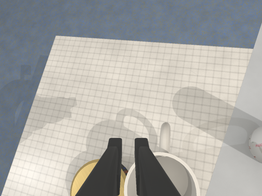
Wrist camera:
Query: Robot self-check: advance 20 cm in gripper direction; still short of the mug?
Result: No
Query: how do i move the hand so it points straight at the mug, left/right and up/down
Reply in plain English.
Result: You point straight at the mug after moving 5.8 cm to the right and 10.4 cm down.
